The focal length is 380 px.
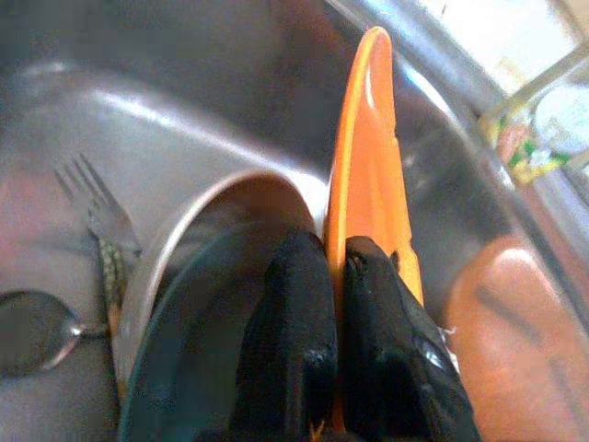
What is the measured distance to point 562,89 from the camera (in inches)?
12.27

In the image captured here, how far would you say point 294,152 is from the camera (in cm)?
32.8

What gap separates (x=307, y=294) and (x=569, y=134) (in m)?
0.364

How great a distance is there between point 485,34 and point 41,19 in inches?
15.42

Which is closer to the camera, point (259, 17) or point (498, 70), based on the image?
point (259, 17)

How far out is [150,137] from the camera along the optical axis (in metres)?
0.257

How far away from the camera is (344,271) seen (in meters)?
0.081

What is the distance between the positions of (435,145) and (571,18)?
240 millimetres

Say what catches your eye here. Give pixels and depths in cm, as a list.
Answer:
- fork [102,231]: 20.8 cm
- dark teal bowl [185,369]: 15.3 cm

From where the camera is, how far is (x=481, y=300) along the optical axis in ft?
0.934

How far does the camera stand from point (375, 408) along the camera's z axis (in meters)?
0.063

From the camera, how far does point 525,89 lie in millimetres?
338

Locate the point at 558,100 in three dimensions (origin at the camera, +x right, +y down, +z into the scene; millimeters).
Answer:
(228, -108, 315)

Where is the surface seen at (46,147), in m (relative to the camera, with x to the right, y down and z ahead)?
(-0.142, -0.044, 0.208)

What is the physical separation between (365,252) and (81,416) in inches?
6.34

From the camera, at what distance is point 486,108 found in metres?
0.381

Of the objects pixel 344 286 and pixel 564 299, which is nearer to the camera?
pixel 344 286

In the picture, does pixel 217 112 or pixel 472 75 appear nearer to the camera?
pixel 217 112
